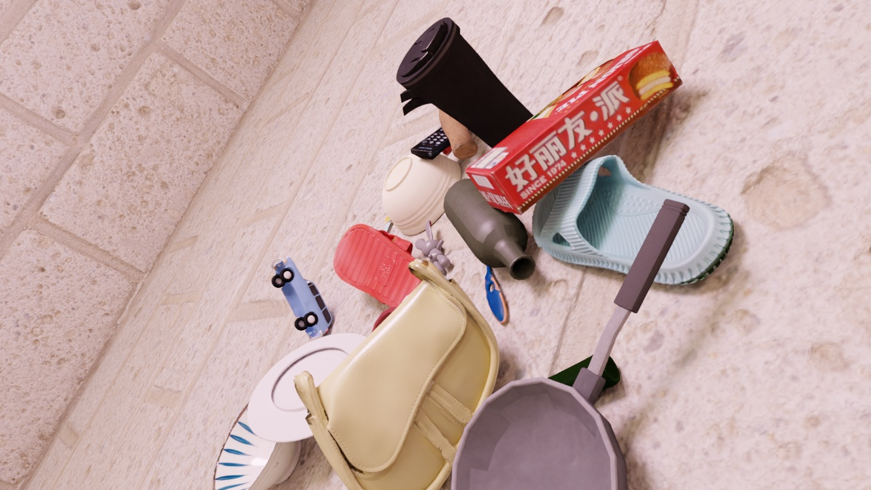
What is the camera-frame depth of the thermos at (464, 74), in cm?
86.1
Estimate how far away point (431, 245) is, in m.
0.91
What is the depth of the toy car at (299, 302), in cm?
106.9
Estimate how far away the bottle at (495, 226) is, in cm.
79.1
